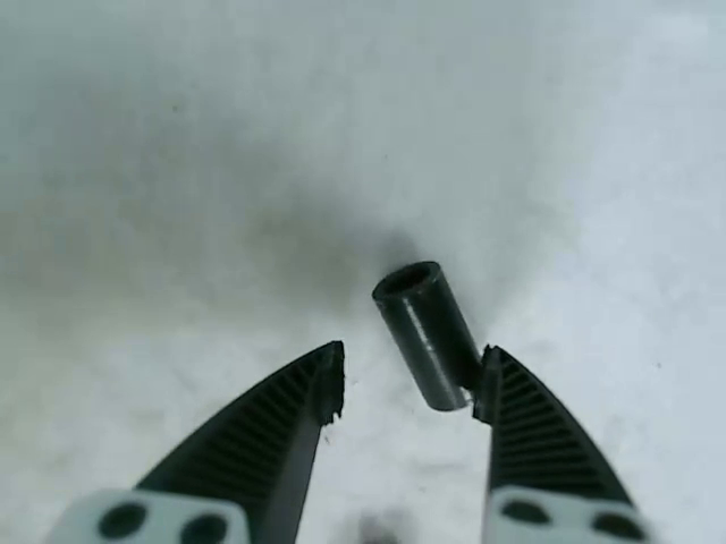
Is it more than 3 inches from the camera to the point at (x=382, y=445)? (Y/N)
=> Y
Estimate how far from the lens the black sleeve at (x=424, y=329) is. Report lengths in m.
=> about 0.113 metres
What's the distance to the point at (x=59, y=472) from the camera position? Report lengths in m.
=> about 0.130 metres
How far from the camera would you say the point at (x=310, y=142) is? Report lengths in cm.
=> about 11.3 centimetres
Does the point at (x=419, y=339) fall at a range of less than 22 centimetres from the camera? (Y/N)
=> Y
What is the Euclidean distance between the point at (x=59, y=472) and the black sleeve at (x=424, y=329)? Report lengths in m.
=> about 0.100 metres
